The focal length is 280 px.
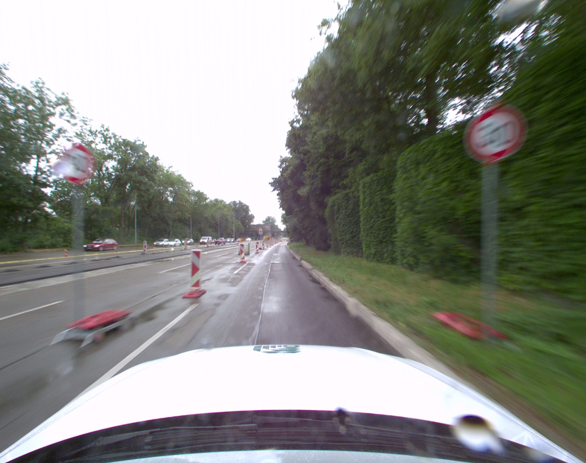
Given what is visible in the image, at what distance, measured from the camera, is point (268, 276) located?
11216 mm

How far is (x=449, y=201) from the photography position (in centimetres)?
876

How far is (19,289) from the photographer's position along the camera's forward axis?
27.5 feet

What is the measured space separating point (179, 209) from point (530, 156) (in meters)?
65.7

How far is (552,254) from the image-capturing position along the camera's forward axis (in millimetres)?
5360

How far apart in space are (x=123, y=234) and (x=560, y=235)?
180 feet

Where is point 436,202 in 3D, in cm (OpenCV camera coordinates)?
(431, -87, 899)

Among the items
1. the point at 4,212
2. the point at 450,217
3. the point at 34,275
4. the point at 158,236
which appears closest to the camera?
the point at 450,217

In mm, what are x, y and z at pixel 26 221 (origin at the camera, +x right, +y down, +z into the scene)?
(-27290, -966, 27120)

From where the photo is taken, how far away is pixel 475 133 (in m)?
3.56

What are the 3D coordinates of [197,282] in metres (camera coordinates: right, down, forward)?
(-2.72, 1.41, 7.78)

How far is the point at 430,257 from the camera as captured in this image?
7.79m

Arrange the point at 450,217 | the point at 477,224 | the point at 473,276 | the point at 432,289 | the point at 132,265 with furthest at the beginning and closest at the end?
the point at 132,265 → the point at 450,217 → the point at 477,224 → the point at 473,276 → the point at 432,289

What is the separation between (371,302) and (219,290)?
454 cm

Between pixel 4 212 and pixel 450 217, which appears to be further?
pixel 4 212

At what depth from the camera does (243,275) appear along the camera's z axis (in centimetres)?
1160

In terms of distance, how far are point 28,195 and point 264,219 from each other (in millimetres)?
26962

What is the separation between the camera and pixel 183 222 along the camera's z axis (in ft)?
241

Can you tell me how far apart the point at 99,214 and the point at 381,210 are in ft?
123

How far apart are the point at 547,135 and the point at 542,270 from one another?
2.40m

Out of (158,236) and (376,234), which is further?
(158,236)

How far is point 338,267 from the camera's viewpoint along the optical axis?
1212 cm

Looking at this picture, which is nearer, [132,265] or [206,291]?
[206,291]
